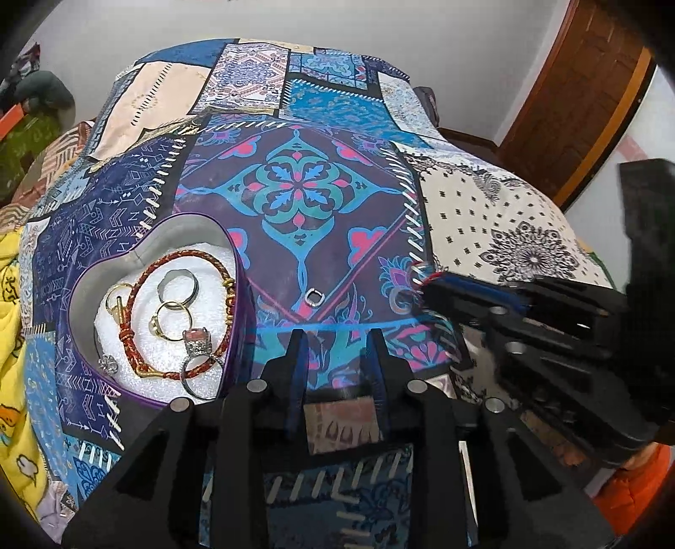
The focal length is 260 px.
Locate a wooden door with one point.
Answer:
[578, 88]

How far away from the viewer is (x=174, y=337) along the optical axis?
102 mm

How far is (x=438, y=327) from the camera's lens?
0.521 ft

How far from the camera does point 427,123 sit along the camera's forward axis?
510 millimetres

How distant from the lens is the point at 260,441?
2.39 inches

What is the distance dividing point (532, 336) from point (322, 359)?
102 millimetres

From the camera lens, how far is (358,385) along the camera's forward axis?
0.128m

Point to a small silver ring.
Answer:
(315, 297)

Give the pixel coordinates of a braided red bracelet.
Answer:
[139, 291]

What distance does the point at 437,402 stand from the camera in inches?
2.67

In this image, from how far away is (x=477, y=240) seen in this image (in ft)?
0.720

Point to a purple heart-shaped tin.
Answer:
(85, 291)

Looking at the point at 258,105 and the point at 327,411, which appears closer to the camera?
the point at 327,411

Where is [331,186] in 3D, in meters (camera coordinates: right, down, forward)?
(-0.005, -0.063, 0.183)

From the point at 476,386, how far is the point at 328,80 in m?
0.615

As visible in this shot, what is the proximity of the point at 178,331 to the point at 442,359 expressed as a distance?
14.8cm

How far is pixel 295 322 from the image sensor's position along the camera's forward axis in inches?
5.42

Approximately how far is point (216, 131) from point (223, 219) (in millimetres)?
114

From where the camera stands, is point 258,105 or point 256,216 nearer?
point 256,216

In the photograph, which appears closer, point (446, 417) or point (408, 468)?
point (446, 417)

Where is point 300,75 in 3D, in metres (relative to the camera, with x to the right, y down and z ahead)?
(-0.084, -0.425, 0.440)
